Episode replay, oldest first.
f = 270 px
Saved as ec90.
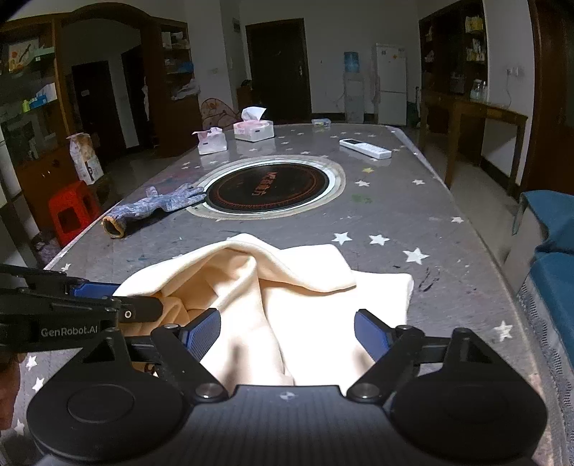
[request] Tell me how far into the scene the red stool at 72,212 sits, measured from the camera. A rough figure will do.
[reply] around 1.47 m
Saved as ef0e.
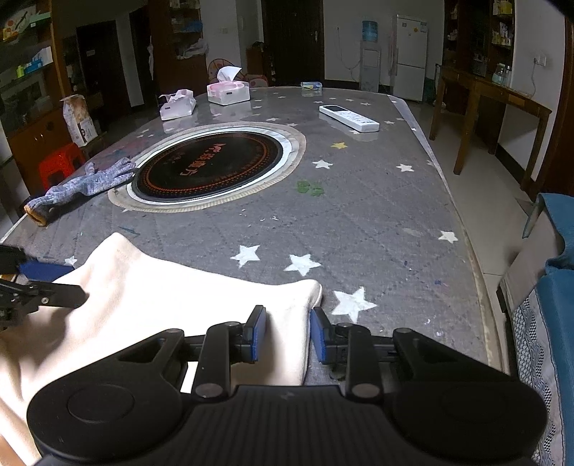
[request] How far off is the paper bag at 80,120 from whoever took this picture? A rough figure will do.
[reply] around 1.43 m
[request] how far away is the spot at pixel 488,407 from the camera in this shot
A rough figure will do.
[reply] around 0.04 m
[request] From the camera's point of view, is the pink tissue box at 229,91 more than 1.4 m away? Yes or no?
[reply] no
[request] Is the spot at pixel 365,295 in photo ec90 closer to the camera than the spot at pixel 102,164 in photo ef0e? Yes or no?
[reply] yes
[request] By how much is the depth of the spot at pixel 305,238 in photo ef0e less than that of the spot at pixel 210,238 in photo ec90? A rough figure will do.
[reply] 0.12 m
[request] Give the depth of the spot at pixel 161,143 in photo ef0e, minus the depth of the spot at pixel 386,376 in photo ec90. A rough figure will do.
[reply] 0.39 m
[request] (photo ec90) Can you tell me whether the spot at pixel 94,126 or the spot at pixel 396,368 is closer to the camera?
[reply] the spot at pixel 396,368
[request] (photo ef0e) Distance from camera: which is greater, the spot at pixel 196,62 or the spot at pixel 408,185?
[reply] the spot at pixel 196,62
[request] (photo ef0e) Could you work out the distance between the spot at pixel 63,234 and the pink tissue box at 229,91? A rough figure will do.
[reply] around 0.54 m
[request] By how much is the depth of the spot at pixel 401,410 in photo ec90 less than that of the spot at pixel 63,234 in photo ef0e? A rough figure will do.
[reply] 0.21 m
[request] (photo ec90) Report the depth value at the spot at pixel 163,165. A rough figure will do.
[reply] around 3.12 m
